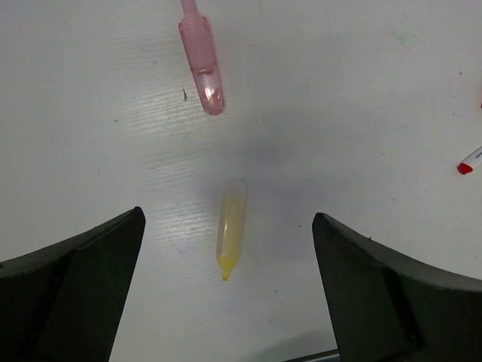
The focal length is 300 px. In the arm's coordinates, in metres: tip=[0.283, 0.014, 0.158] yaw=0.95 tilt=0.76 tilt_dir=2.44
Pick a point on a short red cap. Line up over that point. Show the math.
Short red cap: at (464, 169)
Spot straight below the gripper: (223, 181)
Gap right in the picture: about 0.253 m
Gap up in the picture: about 0.015 m
Picture right, in the arm's axes = (cos(yaw), sin(yaw)) = (cos(0.95), sin(0.95)) = (0.582, 0.813)
Picture up, in the arm's axes = (-sin(yaw), cos(yaw)) = (-0.813, 0.582)
Move = gap right * picture right + gap up * picture up = 0.253 * (0.582, 0.813) + 0.015 * (-0.813, 0.582) = (0.135, 0.214) m
Target = tip + move = (0.283, 0.014) + (0.135, 0.214) = (0.418, 0.228) m
Distance to move = sqrt(0.135^2 + 0.214^2) = 0.253 m
Lined up already (within 0.02 m)? 0.253 >= 0.02, so no
